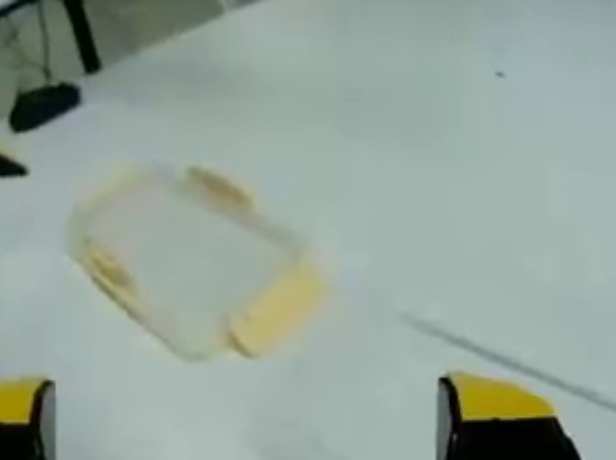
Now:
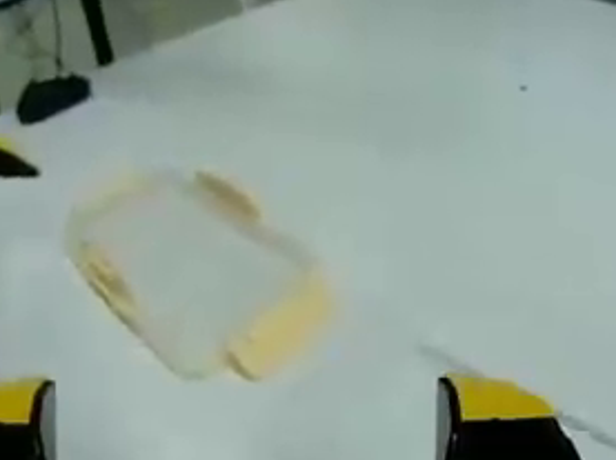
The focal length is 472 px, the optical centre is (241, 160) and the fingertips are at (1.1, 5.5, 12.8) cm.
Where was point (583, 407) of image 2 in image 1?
[578, 373]
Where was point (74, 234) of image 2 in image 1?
[77, 232]
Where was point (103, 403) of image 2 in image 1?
[109, 388]
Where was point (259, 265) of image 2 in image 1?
[252, 251]
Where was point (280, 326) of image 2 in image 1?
[275, 306]
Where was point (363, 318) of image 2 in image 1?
[356, 297]
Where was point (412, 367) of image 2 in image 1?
[406, 339]
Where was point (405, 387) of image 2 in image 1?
[399, 359]
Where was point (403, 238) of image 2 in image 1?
[391, 222]
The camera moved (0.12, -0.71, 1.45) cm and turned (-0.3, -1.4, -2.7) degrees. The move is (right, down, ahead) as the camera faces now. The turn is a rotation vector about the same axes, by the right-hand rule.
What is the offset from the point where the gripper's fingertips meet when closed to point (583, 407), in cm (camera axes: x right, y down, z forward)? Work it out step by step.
Same point in image 1: (578, 373)
Lens distortion: too large to triangulate
Depth ≈ 16.1 cm
Right of the camera ≈ 16.8 cm
Down from the camera ≈ 12.1 cm
From the fingertips = (right, down, depth) - fingertips = (16.8, 12.1, 16.1) - (1.1, 5.5, 12.8) = (15.7, 6.6, 3.3) cm
Between the fingers? no
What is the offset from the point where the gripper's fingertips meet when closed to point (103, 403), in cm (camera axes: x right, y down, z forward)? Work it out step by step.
Same point in image 1: (109, 388)
Lens distortion: too large to triangulate
Depth ≈ 21.3 cm
Right of the camera ≈ -7.1 cm
Down from the camera ≈ 12.6 cm
From the fingertips = (right, down, depth) - fingertips = (-7.1, 12.6, 21.3) - (1.1, 5.5, 12.8) = (-8.2, 7.1, 8.5) cm
Between the fingers? no
